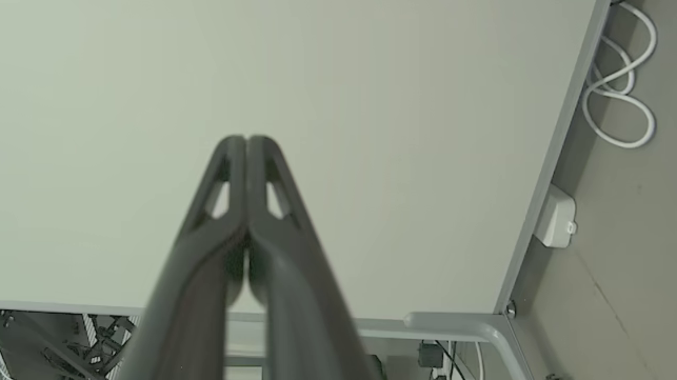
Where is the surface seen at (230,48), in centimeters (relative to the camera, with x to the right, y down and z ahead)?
(-15.1, -19.8, 69.2)

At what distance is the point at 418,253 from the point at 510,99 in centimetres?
31.6

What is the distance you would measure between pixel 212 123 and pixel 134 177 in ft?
0.550

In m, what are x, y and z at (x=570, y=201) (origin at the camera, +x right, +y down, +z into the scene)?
(0.382, 0.015, 0.935)

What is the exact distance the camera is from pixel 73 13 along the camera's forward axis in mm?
632

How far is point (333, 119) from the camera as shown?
0.778m

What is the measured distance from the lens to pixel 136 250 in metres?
0.892

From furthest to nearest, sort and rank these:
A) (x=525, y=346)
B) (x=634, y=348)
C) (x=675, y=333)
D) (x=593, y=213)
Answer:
(x=525, y=346) > (x=593, y=213) > (x=634, y=348) > (x=675, y=333)

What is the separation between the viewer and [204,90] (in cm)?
72.5

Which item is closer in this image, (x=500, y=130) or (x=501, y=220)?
(x=500, y=130)

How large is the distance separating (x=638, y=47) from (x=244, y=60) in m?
0.548

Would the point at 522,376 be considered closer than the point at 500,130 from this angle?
No

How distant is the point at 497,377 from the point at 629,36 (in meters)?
0.787

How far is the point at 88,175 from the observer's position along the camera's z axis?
788 millimetres

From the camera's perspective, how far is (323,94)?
0.752 m

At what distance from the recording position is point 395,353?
194.9 centimetres

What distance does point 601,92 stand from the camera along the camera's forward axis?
83.3 cm

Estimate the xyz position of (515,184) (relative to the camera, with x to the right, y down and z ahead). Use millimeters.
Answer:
(281, -12, 888)

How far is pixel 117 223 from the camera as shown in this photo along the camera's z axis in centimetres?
85.3

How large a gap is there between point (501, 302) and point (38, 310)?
893mm

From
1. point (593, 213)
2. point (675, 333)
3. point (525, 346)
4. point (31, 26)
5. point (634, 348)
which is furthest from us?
point (525, 346)

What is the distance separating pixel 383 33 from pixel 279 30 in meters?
0.144

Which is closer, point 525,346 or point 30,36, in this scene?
point 30,36
